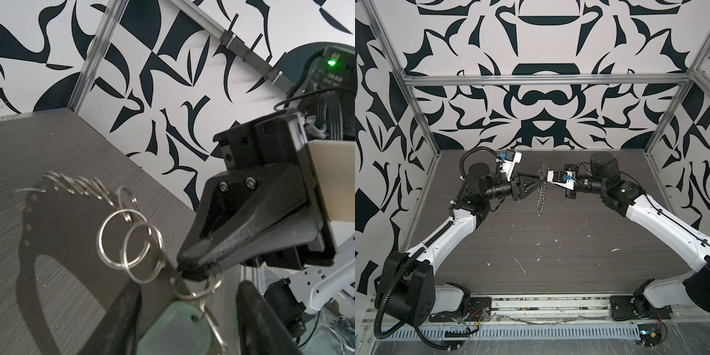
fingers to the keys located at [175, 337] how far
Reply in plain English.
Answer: I'd put it at 18mm.
